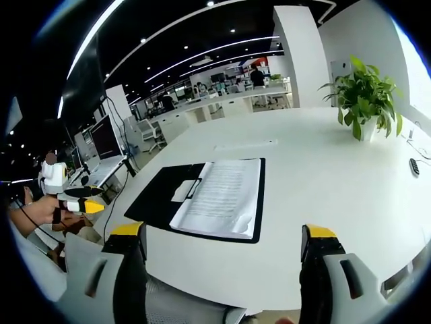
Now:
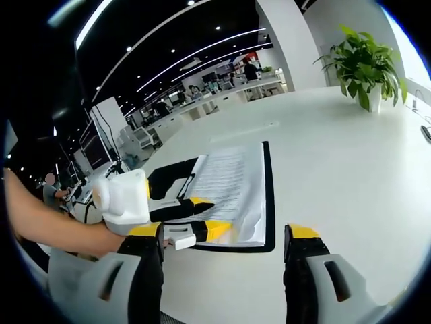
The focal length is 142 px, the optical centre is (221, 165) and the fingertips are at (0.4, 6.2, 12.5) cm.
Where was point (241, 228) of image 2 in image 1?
[235, 224]
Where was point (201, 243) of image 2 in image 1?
[203, 233]
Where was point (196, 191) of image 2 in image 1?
[202, 192]
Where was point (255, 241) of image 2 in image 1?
[245, 234]
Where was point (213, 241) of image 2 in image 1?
[213, 232]
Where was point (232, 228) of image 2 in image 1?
[228, 224]
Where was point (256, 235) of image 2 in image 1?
[246, 231]
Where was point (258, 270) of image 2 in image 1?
[244, 255]
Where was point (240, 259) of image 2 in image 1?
[231, 247]
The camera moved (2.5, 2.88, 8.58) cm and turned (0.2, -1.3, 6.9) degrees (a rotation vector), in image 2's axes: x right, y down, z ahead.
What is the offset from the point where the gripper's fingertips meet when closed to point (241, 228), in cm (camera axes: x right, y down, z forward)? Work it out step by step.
In image 1: (235, 224)
Lens distortion: small
With the camera's turn undone = (235, 224) rotated by (-0.2, 1.3, -6.9) degrees = (245, 222)
Disparity in y = 222 − 228 = -6 px, too small to triangulate
Depth by eye ≈ 20.0 cm
Right of the camera ≈ 3.1 cm
Down from the camera ≈ 9.6 cm
Offset = (right, down, depth) − fingertips = (3.1, 9.6, 20.0) − (0.4, 6.2, 12.5) = (2.7, 3.4, 7.5) cm
Between the fingers? no
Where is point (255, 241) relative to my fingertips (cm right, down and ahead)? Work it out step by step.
In image 1: (245, 234)
Lens distortion: too large to triangulate
Depth by eye ≈ 17.6 cm
Right of the camera ≈ 4.8 cm
Down from the camera ≈ 10.7 cm
Offset = (right, down, depth) − fingertips = (4.8, 10.7, 17.6) − (0.4, 6.2, 12.5) = (4.4, 4.5, 5.1) cm
Between the fingers? no
